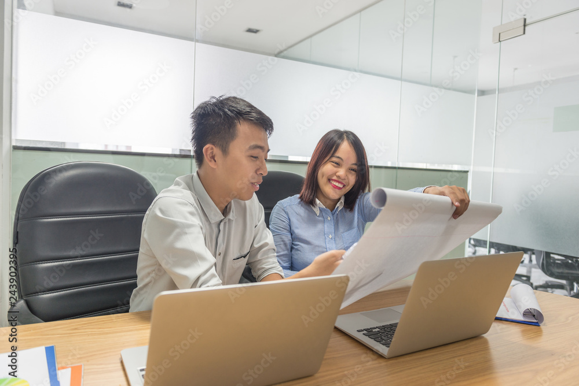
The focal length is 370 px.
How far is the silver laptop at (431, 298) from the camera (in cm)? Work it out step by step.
Edges: (335, 324), (512, 280)
Real size ~ 35.3 cm
Apparent size = sqrt((512 - 335)**2 + (324 - 280)**2) = 182 px
Depth = focal length * real size / apparent size = 370 * 35.3 / 182 = 71.8 cm
